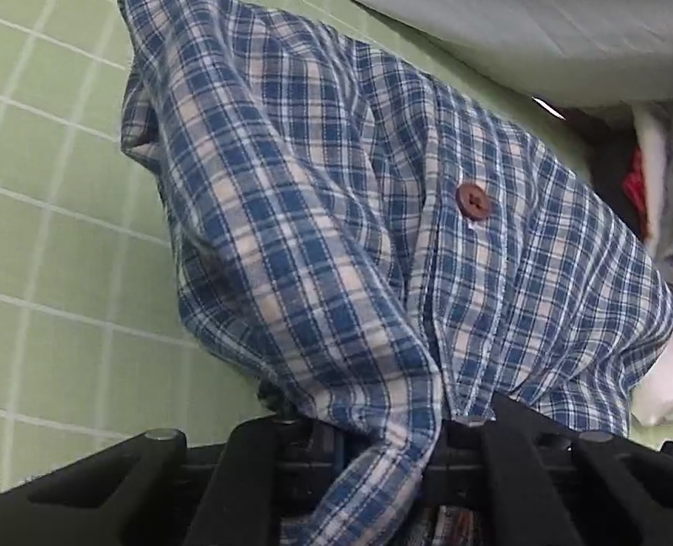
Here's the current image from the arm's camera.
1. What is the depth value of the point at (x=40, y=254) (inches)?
9.1 in
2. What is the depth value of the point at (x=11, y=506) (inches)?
2.7 in
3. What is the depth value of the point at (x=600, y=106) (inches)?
22.8 in
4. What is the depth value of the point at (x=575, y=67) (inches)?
19.5 in
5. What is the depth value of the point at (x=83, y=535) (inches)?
2.5 in
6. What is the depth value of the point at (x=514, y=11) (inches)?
18.0 in
